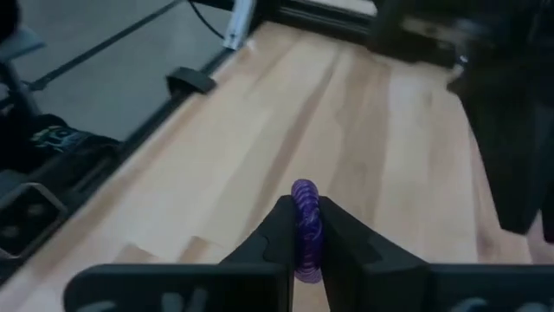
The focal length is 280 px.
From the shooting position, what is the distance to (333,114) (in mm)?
330

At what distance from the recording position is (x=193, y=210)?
0.783ft

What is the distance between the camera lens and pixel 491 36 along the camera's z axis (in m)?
0.120

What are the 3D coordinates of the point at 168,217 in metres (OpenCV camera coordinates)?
(-0.092, 0.049, 0.233)

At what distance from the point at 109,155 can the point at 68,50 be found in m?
2.034

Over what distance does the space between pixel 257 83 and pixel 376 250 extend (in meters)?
0.319

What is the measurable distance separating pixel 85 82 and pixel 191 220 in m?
1.781

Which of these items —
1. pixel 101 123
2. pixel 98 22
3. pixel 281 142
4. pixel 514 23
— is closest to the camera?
pixel 514 23

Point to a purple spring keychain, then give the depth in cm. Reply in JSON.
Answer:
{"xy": [306, 227], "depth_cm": 9.0}

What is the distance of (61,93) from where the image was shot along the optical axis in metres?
1.530

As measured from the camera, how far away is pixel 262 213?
0.242 meters

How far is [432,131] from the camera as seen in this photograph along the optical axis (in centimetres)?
32.5

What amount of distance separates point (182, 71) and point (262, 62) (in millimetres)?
108

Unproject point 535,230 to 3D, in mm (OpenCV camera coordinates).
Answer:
(230, 65, 250)

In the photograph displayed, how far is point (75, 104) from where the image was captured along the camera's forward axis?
1478mm

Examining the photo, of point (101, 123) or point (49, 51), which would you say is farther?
point (49, 51)

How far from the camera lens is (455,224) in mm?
249
